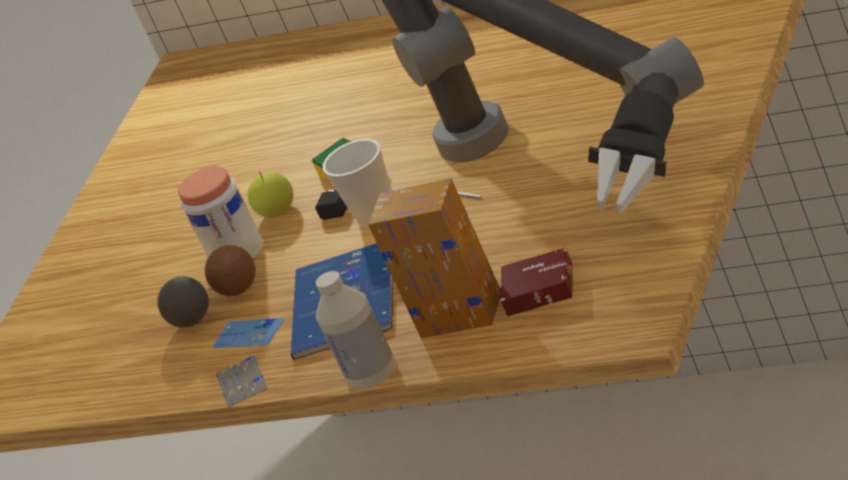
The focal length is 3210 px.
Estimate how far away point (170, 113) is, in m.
4.668
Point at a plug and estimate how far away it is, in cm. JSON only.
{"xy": [330, 205], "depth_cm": 423.4}
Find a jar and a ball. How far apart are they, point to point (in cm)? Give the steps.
Jar: pixel (218, 211), depth ≈ 418.2 cm
Ball: pixel (183, 301), depth ≈ 411.6 cm
Difference in the image plane ≈ 12.3 cm
Depth difference = 418.2 - 411.6 = 6.6 cm
Total distance = sqrt(difference in the image plane^2 + depth difference^2) = sqrt(12.3^2 + 6.6^2) = 14.0 cm
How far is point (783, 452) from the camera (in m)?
4.692
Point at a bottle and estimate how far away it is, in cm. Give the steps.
Pixel: (353, 333)
Edge pixels: (325, 274), (377, 384)
Apparent size = sqrt((377 - 325)^2 + (384 - 274)^2) = 122 px
True size ≈ 15.3 cm
Depth = focal length * true size / apparent size = 3210 * 15.3 / 122 = 402.6 cm
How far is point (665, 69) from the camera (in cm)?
401.9
